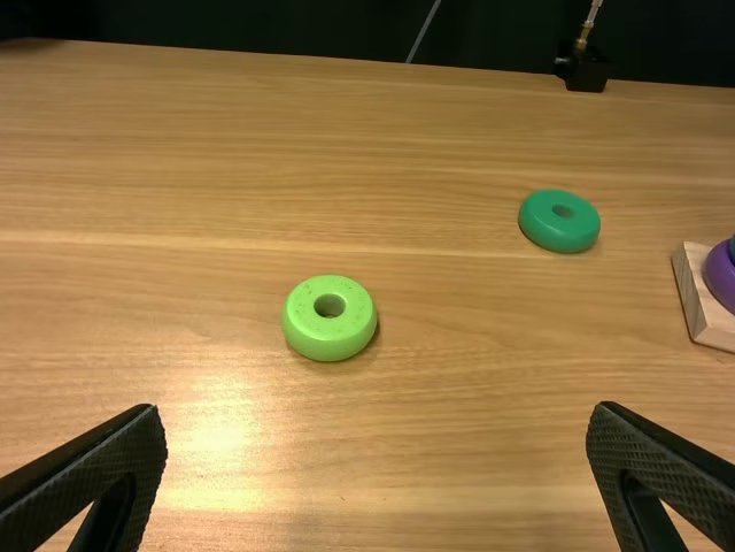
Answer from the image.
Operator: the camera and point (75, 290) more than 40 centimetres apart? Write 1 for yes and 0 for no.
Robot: 0
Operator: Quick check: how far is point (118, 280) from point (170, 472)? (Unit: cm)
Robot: 13.1 centimetres
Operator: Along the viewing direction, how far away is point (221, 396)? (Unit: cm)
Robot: 22.3 centimetres
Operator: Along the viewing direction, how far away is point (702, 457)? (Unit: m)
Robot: 0.063 metres
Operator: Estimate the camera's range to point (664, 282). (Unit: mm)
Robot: 309 millimetres
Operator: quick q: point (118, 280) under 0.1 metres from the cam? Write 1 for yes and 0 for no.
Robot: 0
